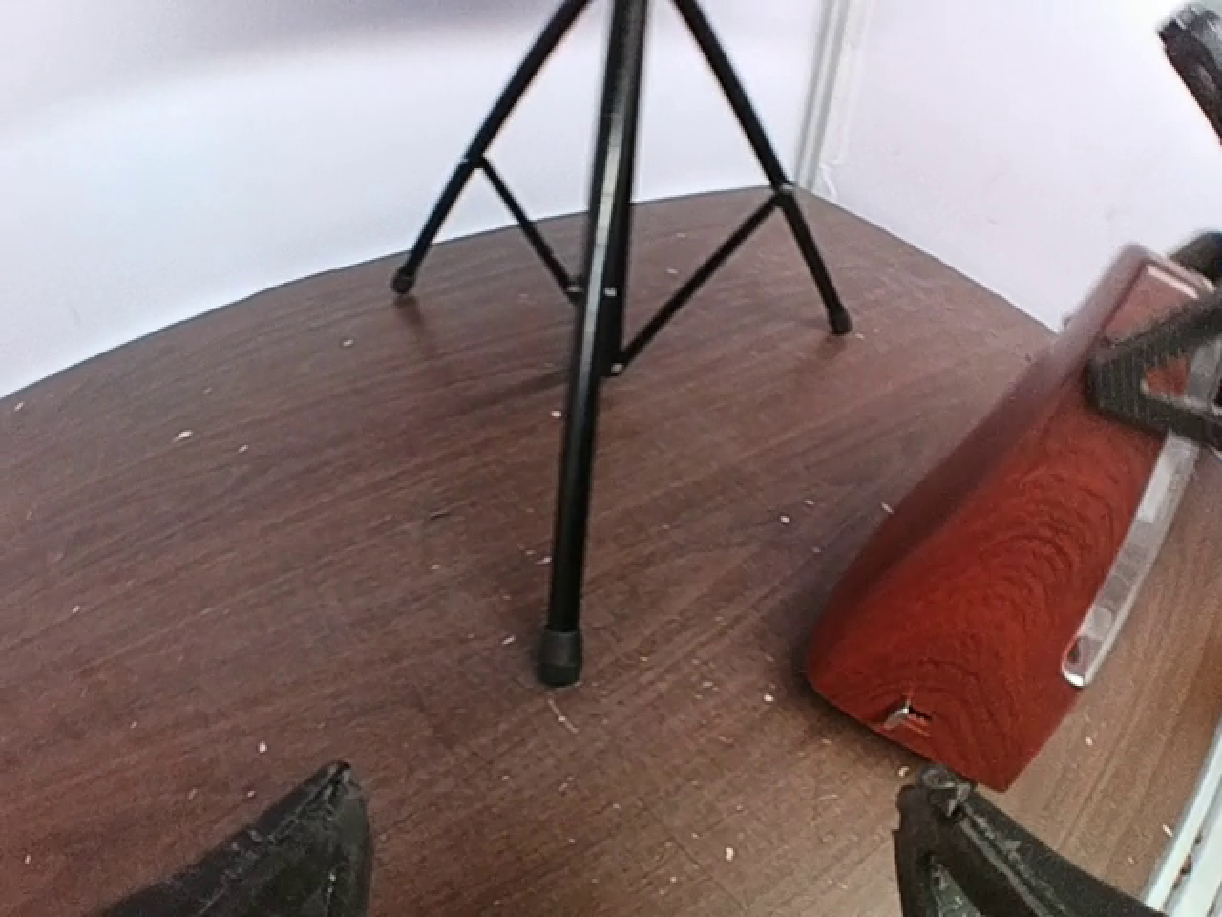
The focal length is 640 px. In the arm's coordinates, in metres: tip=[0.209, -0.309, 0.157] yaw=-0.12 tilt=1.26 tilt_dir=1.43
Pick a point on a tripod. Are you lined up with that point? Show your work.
Tripod: pixel (596, 291)
Going straight down, the gripper lands: below the image
Error right in the image ~ -0.015 m
Error up in the image ~ 0.193 m
Image right, in the arm's axes = (cos(yaw), sin(yaw)) = (cos(-0.12), sin(-0.12)) = (0.993, -0.120)
Image up, in the arm's axes = (-sin(yaw), cos(yaw)) = (0.120, 0.993)
Move = error right * image right + error up * image up = -0.015 * (0.993, -0.120) + 0.193 * (0.120, 0.993) = (0.008, 0.193) m
Target = tip + move = (0.209, -0.309) + (0.008, 0.193) = (0.217, -0.116) m
Distance to move = sqrt(0.008**2 + 0.193**2) = 0.193 m
Lined up (within 0.02 m)? 0.193 >= 0.02, so no
